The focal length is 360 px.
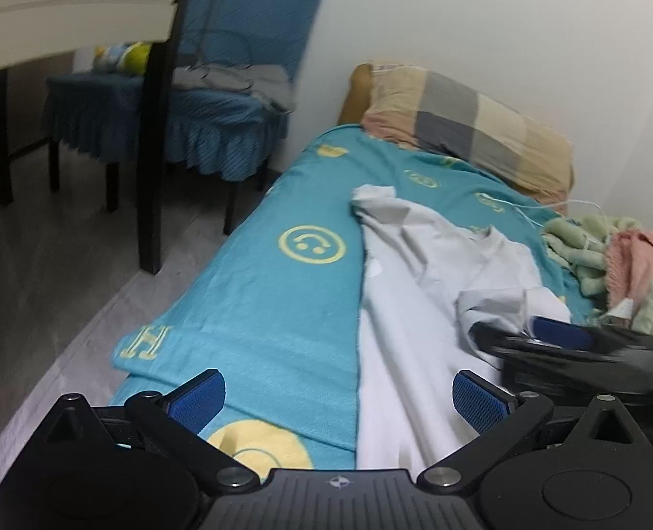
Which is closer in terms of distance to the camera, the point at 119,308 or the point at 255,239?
the point at 255,239

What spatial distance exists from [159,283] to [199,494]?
873mm

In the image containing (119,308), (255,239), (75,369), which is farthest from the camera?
(119,308)

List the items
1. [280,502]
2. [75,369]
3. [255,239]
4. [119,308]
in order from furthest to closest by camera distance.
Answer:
[119,308] → [75,369] → [255,239] → [280,502]

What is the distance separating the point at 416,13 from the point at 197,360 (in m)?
1.241

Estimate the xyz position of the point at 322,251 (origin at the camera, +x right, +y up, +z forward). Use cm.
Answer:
(-0.5, 1.5, 39.4)

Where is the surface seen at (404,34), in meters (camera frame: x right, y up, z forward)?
(0.256, 0.794, 1.005)

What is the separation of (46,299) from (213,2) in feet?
3.605

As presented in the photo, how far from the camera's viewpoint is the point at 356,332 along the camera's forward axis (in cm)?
30.0

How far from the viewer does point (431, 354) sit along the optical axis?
0.882 ft

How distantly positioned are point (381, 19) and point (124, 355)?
1232 millimetres

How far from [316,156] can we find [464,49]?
781mm

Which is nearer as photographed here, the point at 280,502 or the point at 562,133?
the point at 280,502

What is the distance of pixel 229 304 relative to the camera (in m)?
0.303

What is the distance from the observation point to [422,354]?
268 millimetres

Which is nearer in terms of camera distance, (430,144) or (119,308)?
(119,308)

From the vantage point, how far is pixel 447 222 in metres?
0.430

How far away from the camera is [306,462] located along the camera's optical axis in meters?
0.193

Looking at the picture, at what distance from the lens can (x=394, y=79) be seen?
0.950m

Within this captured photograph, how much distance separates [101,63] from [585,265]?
1475mm

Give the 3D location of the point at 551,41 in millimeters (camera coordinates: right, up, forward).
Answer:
(781, 815, 877)

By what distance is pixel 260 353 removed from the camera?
25.8cm

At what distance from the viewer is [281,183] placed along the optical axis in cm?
56.5
